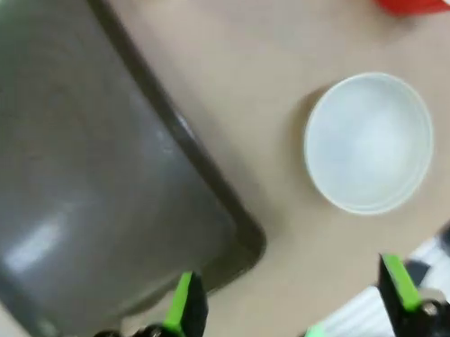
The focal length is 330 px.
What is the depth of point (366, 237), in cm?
30.9
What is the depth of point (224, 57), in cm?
26.6
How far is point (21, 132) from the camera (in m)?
0.237
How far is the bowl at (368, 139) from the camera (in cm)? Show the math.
True size ≈ 12.8 cm
Edge pixels: (369, 73), (369, 214)
Size in pixels = 214 - 73 = 141 px
Depth = focal length × true size / size in pixels = 330 × 12.8 / 141 = 30.0 cm
